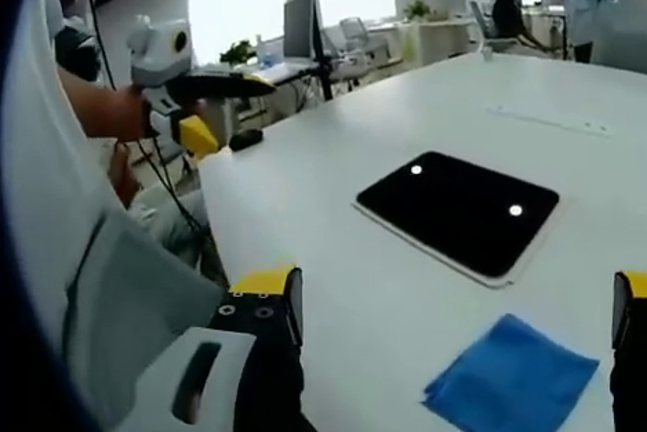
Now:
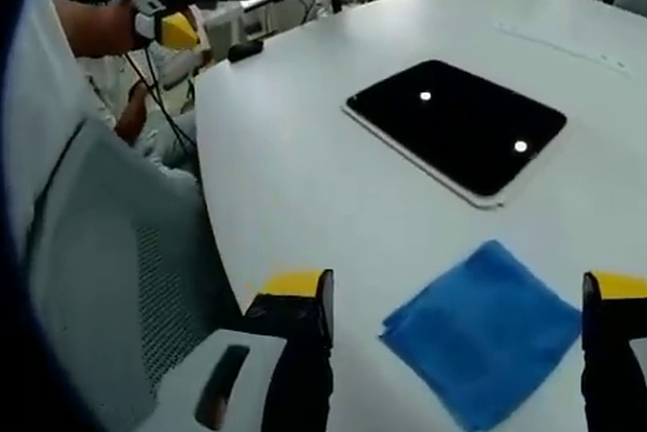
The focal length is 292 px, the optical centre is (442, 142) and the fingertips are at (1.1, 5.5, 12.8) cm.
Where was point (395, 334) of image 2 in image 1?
[436, 399]
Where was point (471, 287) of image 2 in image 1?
[497, 353]
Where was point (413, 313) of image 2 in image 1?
[449, 380]
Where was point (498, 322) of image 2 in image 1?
[523, 377]
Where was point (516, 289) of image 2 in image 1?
[535, 350]
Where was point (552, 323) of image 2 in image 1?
[569, 372]
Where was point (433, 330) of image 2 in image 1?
[469, 391]
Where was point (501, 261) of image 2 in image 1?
[518, 330]
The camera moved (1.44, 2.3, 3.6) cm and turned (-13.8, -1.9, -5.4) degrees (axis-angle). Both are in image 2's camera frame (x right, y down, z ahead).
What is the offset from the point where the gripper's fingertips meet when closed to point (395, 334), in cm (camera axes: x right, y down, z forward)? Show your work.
Same point in image 1: (436, 399)
Lens distortion: too large to triangulate
Depth ≈ 14.7 cm
Right of the camera ≈ -2.9 cm
Down from the camera ≈ 11.7 cm
From the fingertips = (right, down, depth) - fingertips = (-2.9, 11.7, 14.7) - (1.1, 5.5, 12.8) = (-4.0, 6.2, 1.9) cm
Would the fingertips close on that exact spot? no
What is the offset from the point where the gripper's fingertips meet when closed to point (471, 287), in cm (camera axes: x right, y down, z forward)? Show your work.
Same point in image 1: (497, 353)
Lens distortion: too large to triangulate
Depth ≈ 16.5 cm
Right of the camera ≈ 1.8 cm
Down from the camera ≈ 9.1 cm
From the fingertips = (right, down, depth) - fingertips = (1.8, 9.1, 16.5) - (1.1, 5.5, 12.8) = (0.7, 3.6, 3.7) cm
Would the fingertips close on that exact spot? no
